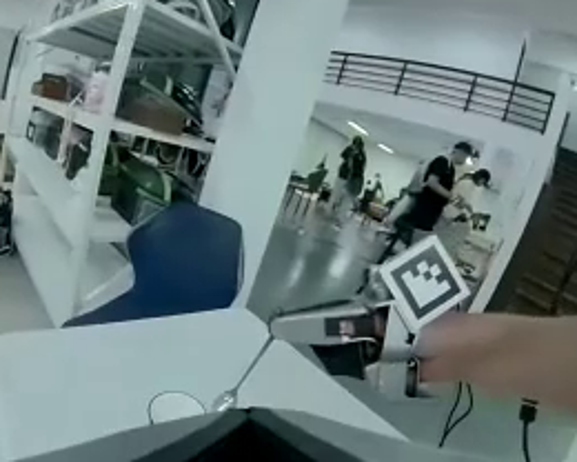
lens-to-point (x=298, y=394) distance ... 0.6 m
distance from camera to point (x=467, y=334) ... 0.3 m
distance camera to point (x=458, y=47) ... 5.7 m
